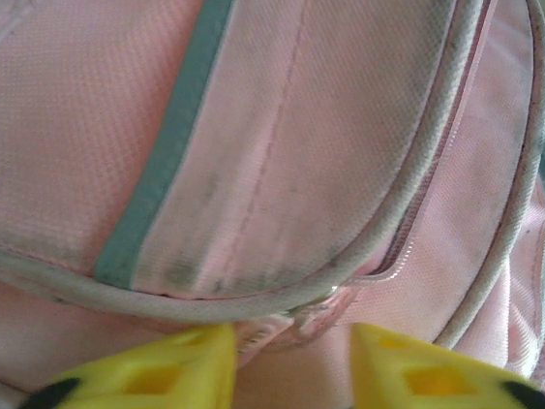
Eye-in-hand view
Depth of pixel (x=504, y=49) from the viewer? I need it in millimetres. 141 mm
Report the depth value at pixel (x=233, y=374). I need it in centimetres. 9.4 cm
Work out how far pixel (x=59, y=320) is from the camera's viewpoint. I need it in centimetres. 9.8 cm
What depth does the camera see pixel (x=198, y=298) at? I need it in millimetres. 85 mm
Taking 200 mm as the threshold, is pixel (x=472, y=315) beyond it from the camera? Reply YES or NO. NO
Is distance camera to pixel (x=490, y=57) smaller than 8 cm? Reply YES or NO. NO
